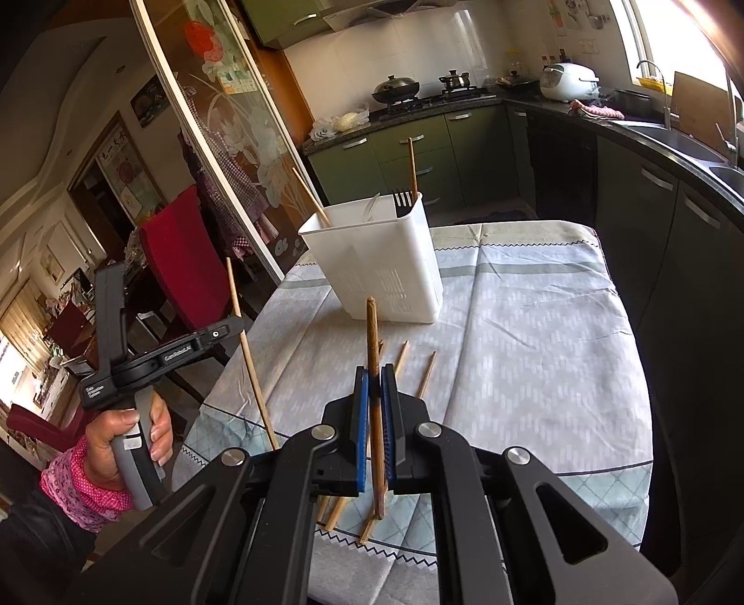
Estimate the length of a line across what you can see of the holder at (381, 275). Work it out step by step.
True size ≈ 16.2 cm
Edge pixels: (357, 200), (386, 321)
Size in the image = √((386 - 357)² + (321 - 200)²) = 124 px
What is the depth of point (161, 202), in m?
2.313
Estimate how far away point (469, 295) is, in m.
0.375
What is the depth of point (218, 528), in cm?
4.0
